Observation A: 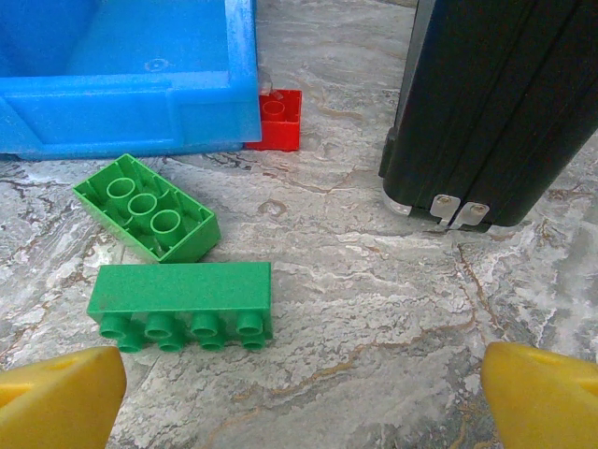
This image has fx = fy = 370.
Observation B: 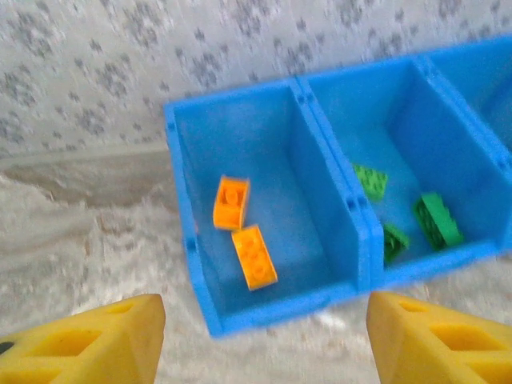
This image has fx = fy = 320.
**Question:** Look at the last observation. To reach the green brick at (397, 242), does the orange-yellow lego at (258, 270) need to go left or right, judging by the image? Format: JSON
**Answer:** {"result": "right"}

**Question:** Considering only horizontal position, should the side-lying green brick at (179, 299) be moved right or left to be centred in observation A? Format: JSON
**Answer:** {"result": "right"}

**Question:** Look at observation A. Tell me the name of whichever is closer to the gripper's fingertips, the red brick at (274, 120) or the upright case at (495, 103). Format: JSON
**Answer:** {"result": "upright case"}

